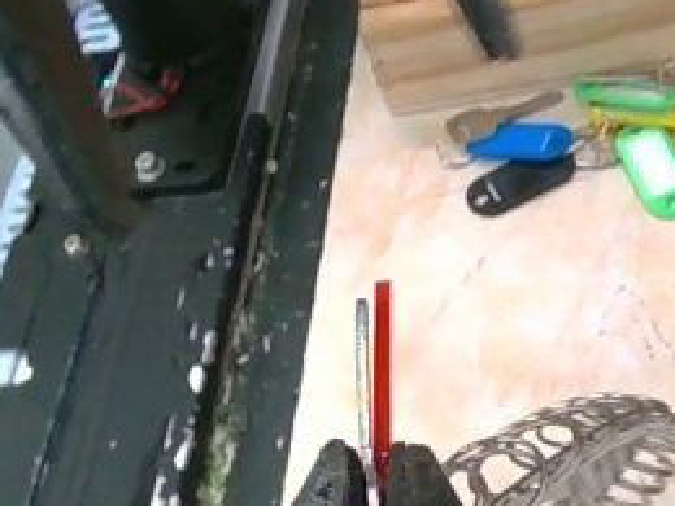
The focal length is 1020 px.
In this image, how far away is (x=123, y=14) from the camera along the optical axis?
1.630 ft

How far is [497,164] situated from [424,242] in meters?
0.049

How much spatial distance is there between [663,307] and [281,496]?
0.164 meters

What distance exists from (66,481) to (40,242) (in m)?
0.129

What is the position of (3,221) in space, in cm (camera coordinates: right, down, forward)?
(-16.0, -1.4, 50.5)

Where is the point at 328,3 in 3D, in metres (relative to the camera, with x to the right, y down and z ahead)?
(-0.004, -0.131, 0.550)

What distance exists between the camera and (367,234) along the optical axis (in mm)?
441

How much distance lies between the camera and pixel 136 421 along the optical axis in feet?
1.362

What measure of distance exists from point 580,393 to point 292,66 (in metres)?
0.248

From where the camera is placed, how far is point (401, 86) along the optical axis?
463mm

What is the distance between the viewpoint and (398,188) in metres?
0.452

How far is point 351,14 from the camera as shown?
1.767 ft

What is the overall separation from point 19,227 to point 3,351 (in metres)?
0.072

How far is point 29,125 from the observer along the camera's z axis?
0.484 ft

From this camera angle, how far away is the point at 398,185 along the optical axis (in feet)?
1.485

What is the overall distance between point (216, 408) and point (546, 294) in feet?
0.470

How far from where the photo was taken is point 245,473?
0.407 meters

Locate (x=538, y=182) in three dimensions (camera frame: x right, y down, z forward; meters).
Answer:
(0.085, -0.029, 0.425)
